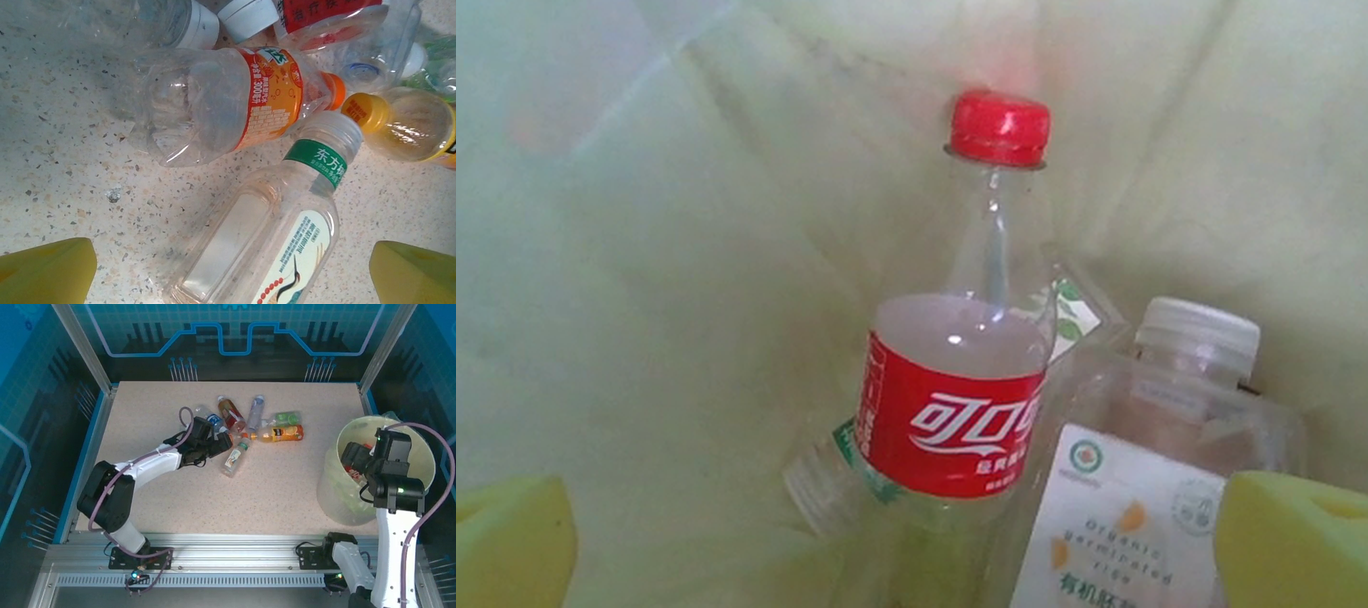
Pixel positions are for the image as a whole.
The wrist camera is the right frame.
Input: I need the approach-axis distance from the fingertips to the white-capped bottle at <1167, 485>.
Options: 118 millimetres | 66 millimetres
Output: 118 millimetres
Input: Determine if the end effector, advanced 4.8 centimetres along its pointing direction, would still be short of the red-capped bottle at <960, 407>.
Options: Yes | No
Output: Yes
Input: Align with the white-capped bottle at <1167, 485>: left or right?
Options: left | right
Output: right
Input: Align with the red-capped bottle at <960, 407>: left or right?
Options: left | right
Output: right
